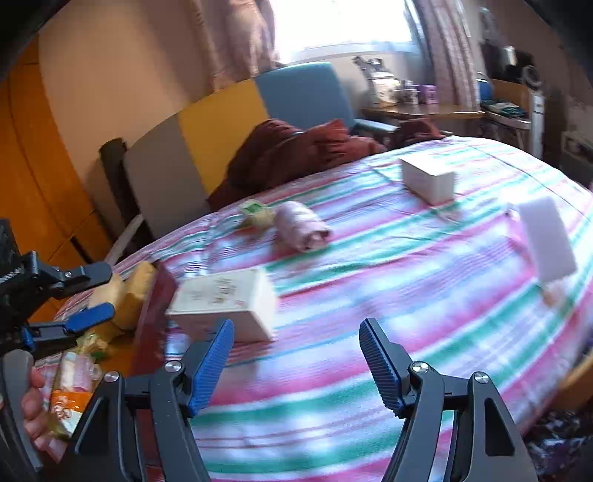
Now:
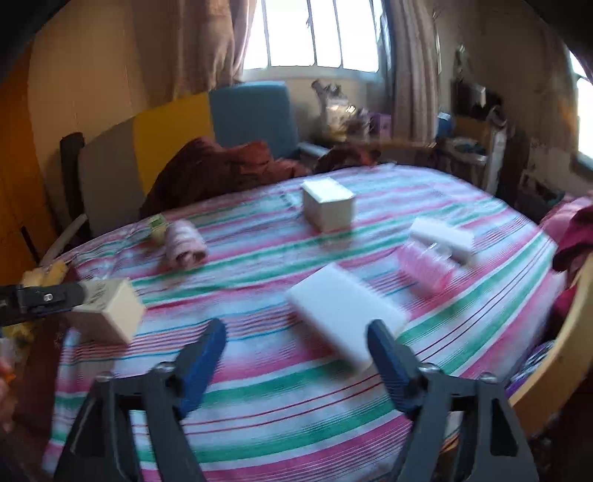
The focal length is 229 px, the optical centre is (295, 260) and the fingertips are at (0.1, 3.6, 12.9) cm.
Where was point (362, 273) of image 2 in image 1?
[480, 242]
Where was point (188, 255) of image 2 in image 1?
[314, 235]
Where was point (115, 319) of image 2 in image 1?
[260, 315]
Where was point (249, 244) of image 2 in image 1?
[368, 220]
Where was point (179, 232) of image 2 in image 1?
[295, 213]
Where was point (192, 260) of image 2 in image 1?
[319, 240]
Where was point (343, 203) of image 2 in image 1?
[449, 175]
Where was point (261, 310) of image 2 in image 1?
[414, 284]
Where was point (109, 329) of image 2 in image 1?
[251, 327]
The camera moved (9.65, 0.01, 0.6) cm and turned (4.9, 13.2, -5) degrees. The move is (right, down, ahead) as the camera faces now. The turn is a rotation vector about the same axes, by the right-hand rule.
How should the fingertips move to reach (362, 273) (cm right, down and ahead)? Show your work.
Same point in image 1: (480, 242)
Lens distortion: too large to triangulate
Depth by eye ≈ 24.8 cm
Right of the camera ≈ 7.5 cm
Down from the camera ≈ 1.5 cm
From the fingertips = (right, down, depth) − fingertips = (7.5, 1.5, 24.8) − (0.1, 3.6, 12.9) = (7.4, -2.1, 11.9) cm
Would the fingertips close on that exact spot? no
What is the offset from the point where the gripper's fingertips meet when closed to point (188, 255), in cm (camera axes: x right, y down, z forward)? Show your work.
Same point in image 1: (314, 235)
Lens distortion: too large to triangulate
Depth by eye ≈ 26.7 cm
Right of the camera ≈ -13.7 cm
Down from the camera ≈ -0.6 cm
From the fingertips = (right, down, depth) − fingertips = (-13.7, -0.6, 26.7) − (0.1, 3.6, 12.9) = (-13.8, -4.2, 13.8) cm
Would the fingertips close on that exact spot? no
